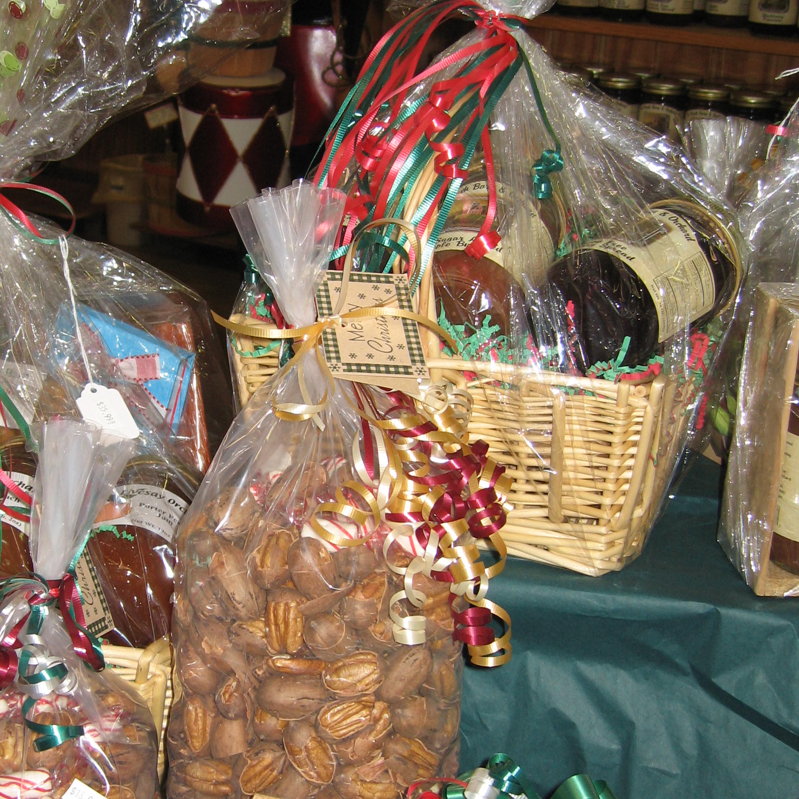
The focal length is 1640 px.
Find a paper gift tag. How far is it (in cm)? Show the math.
Position in the image: (370, 333)
Edge pixels: (335, 270), (400, 380)
Size in pixels = √((400 - 335)² + (380 - 270)²) = 128 px
Physical size ≈ 6.2 cm
Distance from the camera = focal length × physical size / size in pixels = 1640 × 6.2 / 128 = 79.4 cm
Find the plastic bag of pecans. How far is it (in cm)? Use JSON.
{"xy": [293, 614], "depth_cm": 76.0}
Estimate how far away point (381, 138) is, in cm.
88.8
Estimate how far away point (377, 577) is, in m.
0.763
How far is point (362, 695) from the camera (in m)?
0.765
